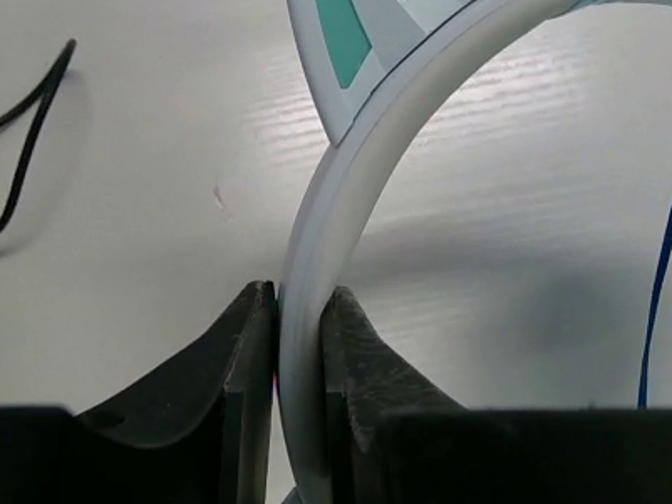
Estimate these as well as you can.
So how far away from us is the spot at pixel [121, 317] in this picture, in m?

0.241 meters

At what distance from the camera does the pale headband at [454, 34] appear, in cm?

12.1 centimeters

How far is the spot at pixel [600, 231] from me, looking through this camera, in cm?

26.2 centimeters

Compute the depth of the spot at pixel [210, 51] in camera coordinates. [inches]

10.0 inches

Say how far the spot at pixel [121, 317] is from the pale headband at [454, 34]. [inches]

6.7 inches

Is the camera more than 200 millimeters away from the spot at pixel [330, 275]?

no

